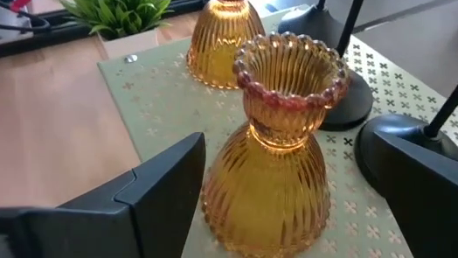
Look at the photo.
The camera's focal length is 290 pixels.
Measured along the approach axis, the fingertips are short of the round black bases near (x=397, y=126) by 62 millimetres.
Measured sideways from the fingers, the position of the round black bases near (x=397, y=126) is 69 millimetres to the right.
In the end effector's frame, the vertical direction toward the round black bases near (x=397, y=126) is down.
